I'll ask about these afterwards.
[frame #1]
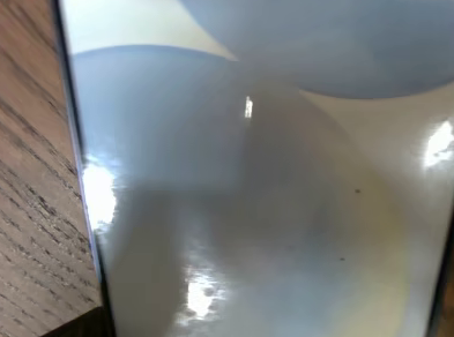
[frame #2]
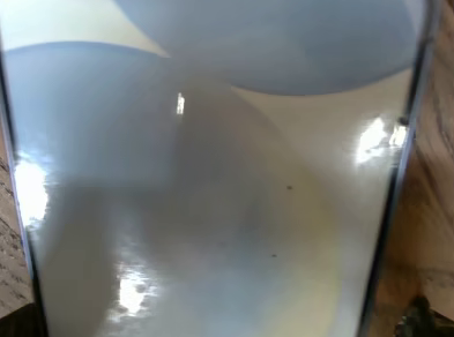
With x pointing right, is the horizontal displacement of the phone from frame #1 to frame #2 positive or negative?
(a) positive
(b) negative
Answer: (b) negative
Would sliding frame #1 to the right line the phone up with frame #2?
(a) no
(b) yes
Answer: (a) no
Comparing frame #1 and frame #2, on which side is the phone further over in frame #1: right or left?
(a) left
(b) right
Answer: (b) right
